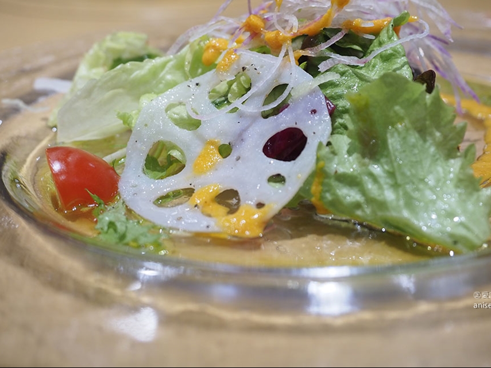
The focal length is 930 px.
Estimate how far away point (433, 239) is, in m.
0.255
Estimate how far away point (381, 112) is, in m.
0.271
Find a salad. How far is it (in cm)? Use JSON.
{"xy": [282, 117], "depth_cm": 28.7}
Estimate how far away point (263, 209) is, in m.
0.269
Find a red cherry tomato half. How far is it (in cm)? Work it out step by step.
Position in the image: (81, 176)
Opposite edges: (45, 155), (115, 196)
Apparent size = √((115 - 45)² + (196 - 155)²) = 81 px
Actual size ≈ 2.5 cm
Depth = focal length · actual size / apparent size = 930 · 2.5 / 81 = 28.7 cm
